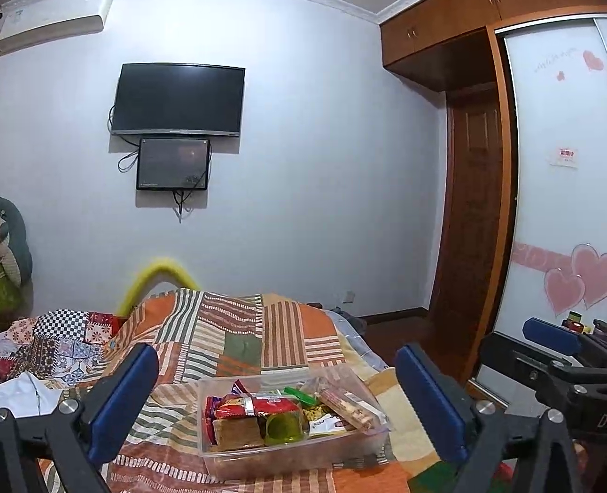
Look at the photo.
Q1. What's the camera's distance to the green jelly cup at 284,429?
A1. 11.7 in

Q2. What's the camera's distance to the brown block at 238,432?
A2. 10.9 in

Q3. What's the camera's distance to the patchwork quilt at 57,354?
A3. 26.0 in

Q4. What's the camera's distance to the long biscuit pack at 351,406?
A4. 13.0 in

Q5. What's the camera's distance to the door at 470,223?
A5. 76.3 in

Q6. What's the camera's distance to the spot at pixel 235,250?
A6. 64.7 in

